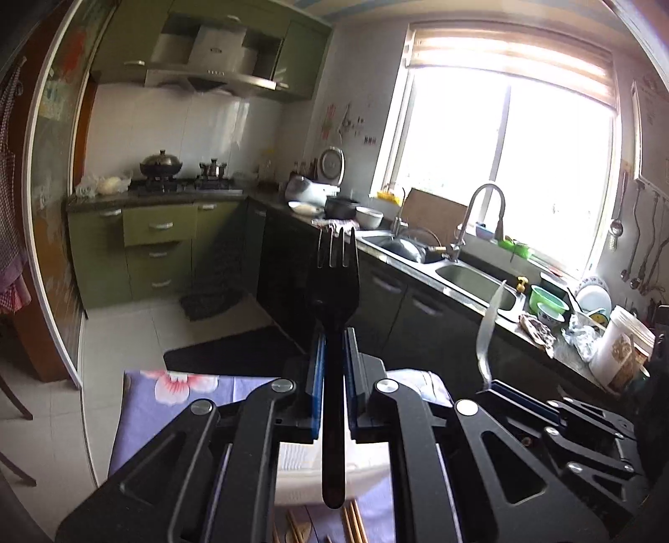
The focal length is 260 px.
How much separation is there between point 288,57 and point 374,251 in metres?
1.701

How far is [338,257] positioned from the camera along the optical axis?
134mm

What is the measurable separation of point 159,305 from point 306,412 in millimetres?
1921

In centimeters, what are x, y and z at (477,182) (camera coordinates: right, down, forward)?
(83.0, -51.9, 123.6)

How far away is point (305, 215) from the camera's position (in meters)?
1.338

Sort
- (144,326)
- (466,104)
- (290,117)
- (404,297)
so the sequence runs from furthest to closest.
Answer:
(290,117), (144,326), (466,104), (404,297)

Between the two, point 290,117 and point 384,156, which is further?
point 290,117

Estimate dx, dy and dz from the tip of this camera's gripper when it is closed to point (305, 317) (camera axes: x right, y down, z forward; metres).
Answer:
(-0.149, 0.206, 1.262)

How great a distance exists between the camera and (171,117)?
140.6 centimetres

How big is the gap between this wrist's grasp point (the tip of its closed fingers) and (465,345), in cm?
77.6

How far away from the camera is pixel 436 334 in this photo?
0.814 metres

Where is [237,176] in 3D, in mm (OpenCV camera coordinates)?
(-834, -858, 2041)

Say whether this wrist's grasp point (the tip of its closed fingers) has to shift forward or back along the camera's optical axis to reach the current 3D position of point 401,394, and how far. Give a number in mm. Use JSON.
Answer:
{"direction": "back", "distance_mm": 56}

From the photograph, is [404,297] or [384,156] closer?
[404,297]

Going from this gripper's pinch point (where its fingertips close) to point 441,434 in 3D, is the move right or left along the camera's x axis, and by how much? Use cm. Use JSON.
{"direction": "right", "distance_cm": 3.5}

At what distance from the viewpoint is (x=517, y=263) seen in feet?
3.359

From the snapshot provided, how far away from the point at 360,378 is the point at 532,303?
1048 mm

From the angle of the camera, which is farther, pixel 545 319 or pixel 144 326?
pixel 144 326

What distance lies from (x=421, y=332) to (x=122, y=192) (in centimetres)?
185.3

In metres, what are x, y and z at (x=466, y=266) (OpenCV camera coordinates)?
(0.651, -0.034, 1.131)

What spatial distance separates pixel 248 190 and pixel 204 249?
57.0 centimetres

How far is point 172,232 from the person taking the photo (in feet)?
4.298

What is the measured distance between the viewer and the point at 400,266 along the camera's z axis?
0.914 meters

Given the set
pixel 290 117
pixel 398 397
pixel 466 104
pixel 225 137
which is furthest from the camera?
pixel 290 117

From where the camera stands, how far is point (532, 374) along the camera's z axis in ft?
1.862

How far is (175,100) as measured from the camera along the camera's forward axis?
136.0 cm

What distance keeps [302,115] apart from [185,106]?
3.229ft
